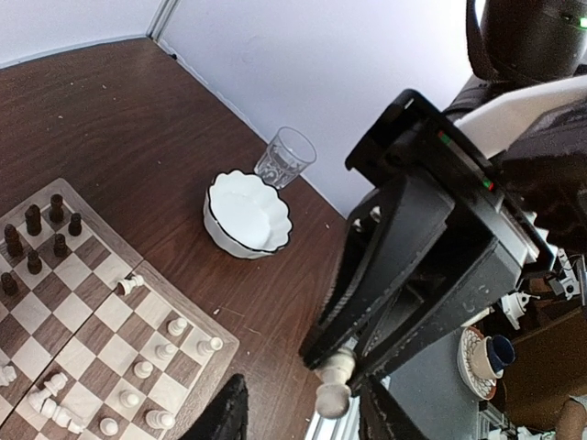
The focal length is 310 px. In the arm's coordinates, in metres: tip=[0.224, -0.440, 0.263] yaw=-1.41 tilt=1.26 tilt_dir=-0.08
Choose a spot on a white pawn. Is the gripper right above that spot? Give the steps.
White pawn: pixel (158, 419)
Going straight down, the gripper lands at: (158, 420)
Gap right in the image ~ -0.001 m
Gap up in the image ~ 0.001 m
Image right, in the arm's axes = (cos(yaw), sin(yaw)) = (cos(-1.41), sin(-1.41)) = (0.160, -0.987)
Image up, in the arm's axes = (-sin(yaw), cos(yaw)) = (0.987, 0.160)
Move = gap right * image right + gap up * image up = -0.001 * (0.160, -0.987) + 0.001 * (0.987, 0.160) = (0.001, 0.001) m
New position = tip + move = (0.224, -0.440) + (0.001, 0.001) = (0.225, -0.439) m
Distance to move = sqrt(0.001**2 + 0.001**2) = 0.001 m
Lined up (within 0.02 m)? 0.001 < 0.02, so yes
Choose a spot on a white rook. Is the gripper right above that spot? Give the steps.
White rook: pixel (206, 347)
Going straight down, the gripper lands at: (158, 420)
Gap right in the image ~ 0.033 m
Gap up in the image ~ 0.083 m
Image right, in the arm's axes = (cos(yaw), sin(yaw)) = (cos(-1.41), sin(-1.41)) = (0.160, -0.987)
Image up, in the arm's axes = (-sin(yaw), cos(yaw)) = (0.987, 0.160)
Move = gap right * image right + gap up * image up = 0.033 * (0.160, -0.987) + 0.083 * (0.987, 0.160) = (0.087, -0.019) m
New position = tip + move = (0.224, -0.440) + (0.087, -0.019) = (0.311, -0.459) m
Distance to move = sqrt(0.087**2 + (-0.019)**2) = 0.089 m
Lined up (within 0.02 m)? 0.089 >= 0.02, so no
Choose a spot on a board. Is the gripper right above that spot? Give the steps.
Board: pixel (68, 323)
Going straight down, the gripper lands at: (158, 420)
Gap right in the image ~ -0.106 m
Gap up in the image ~ 0.060 m
Image right, in the arm's axes = (cos(yaw), sin(yaw)) = (cos(-1.41), sin(-1.41)) = (0.160, -0.987)
Image up, in the arm's axes = (-sin(yaw), cos(yaw)) = (0.987, 0.160)
Move = gap right * image right + gap up * image up = -0.106 * (0.160, -0.987) + 0.060 * (0.987, 0.160) = (0.042, 0.114) m
New position = tip + move = (0.224, -0.440) + (0.042, 0.114) = (0.266, -0.326) m
Distance to move = sqrt(0.042**2 + 0.114**2) = 0.121 m
Lined up (within 0.02 m)? 0.121 >= 0.02, so no
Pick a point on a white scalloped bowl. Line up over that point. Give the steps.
White scalloped bowl: pixel (248, 222)
Going straight down, the gripper lands at: (158, 420)
Gap right in the image ~ 0.067 m
Gap up in the image ~ 0.299 m
Image right, in the arm's axes = (cos(yaw), sin(yaw)) = (cos(-1.41), sin(-1.41)) = (0.160, -0.987)
Image up, in the arm's axes = (-sin(yaw), cos(yaw)) = (0.987, 0.160)
Move = gap right * image right + gap up * image up = 0.067 * (0.160, -0.987) + 0.299 * (0.987, 0.160) = (0.306, -0.018) m
New position = tip + move = (0.224, -0.440) + (0.306, -0.018) = (0.530, -0.458) m
Distance to move = sqrt(0.306**2 + (-0.018)**2) = 0.307 m
Lined up already (within 0.02 m)? 0.307 >= 0.02, so no
